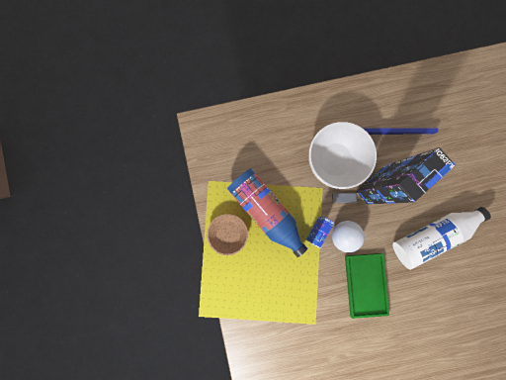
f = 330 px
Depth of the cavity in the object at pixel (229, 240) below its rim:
25 millimeters
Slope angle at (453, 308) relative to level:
0°
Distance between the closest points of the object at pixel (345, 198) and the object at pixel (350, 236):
44 millimeters
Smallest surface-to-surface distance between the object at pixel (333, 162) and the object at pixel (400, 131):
15 millimeters
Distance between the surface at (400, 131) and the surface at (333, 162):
160 millimeters
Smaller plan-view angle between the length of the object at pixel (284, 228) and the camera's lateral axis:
50°
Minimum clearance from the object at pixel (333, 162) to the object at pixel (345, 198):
25 millimeters
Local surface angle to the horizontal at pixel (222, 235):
1°
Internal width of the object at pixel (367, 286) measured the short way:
73 millimeters
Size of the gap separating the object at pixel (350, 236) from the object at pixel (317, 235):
17 millimeters
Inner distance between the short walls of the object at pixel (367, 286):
124 millimeters
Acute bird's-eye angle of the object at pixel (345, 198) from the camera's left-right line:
1°
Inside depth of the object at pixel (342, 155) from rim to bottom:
61 millimeters
